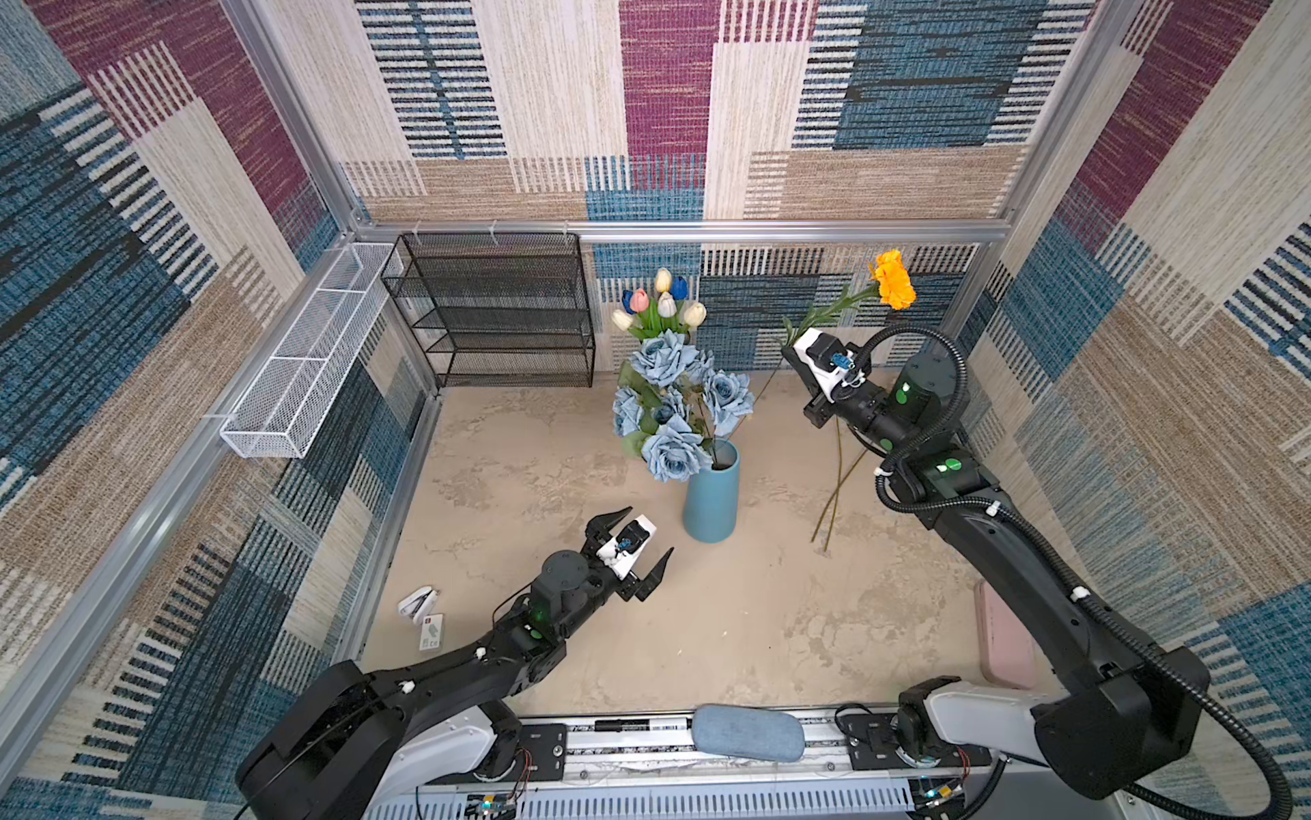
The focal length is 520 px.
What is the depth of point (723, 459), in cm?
85.5
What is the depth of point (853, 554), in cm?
95.4
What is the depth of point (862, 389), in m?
0.614
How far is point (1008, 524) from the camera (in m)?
0.493
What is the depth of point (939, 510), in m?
0.533
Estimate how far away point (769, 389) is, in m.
0.749
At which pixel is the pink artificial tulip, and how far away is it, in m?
(639, 302), 0.932 m
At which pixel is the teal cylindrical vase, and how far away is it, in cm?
(711, 495), 85.5 cm
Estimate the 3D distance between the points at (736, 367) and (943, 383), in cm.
76.9
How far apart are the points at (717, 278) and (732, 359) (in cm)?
23.8
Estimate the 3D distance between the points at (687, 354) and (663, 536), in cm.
40.2
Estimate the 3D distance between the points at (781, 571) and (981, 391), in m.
0.591
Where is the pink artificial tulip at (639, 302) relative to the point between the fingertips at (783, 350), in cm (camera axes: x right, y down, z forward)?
-20.5, -12.0, 23.4
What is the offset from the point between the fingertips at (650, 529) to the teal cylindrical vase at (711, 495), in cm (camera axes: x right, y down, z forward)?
10.0, -4.8, 4.3
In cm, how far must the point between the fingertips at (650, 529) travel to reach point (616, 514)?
6.5
